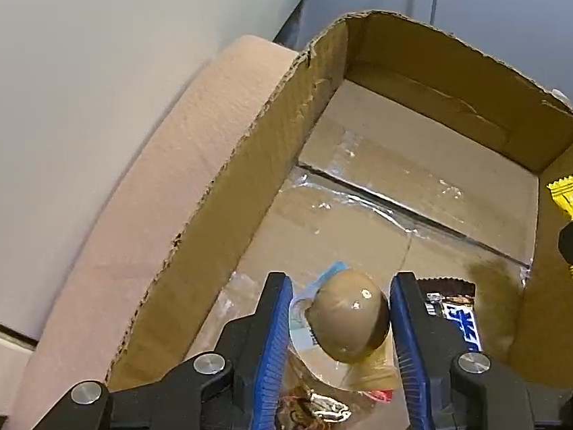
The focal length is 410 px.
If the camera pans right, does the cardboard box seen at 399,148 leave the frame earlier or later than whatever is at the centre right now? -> later
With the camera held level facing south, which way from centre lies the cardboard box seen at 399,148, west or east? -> west
